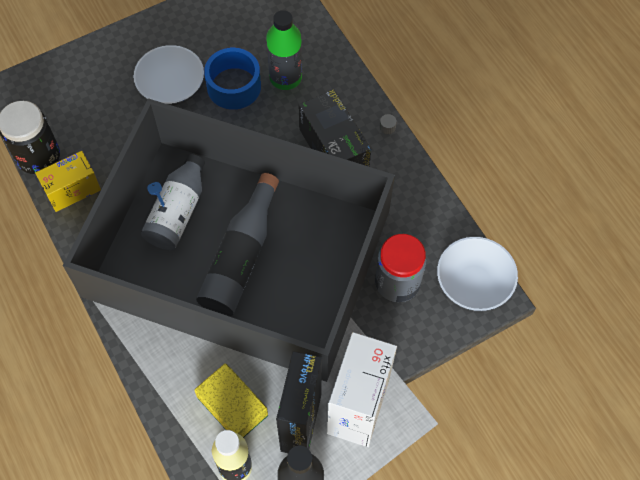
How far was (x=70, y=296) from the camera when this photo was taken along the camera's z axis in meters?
2.165

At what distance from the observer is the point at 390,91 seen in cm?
240.0

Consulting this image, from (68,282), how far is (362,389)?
109.9 cm

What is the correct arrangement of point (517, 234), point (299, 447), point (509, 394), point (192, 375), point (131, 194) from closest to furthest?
point (299, 447) < point (192, 375) < point (131, 194) < point (509, 394) < point (517, 234)

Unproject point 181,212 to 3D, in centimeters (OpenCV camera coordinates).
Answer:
(-21.3, -4.2, 150.5)

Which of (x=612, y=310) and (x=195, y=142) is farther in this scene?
(x=612, y=310)

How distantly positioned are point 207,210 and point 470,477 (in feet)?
2.768

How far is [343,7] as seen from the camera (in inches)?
98.76

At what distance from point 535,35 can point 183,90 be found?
3.792 ft

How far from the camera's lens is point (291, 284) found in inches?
59.38

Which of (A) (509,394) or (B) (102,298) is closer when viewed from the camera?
(B) (102,298)

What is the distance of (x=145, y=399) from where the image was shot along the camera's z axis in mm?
1433

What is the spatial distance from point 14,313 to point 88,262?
76.7 cm

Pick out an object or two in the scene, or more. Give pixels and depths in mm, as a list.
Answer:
- bowl (477, 273): 1517 mm
- bottle (176, 205): 1503 mm

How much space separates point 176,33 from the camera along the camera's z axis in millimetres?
1714

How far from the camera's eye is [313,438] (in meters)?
1.409

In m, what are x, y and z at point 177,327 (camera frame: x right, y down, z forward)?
(-0.213, 0.131, 1.464)

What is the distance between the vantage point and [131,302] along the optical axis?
143.4cm
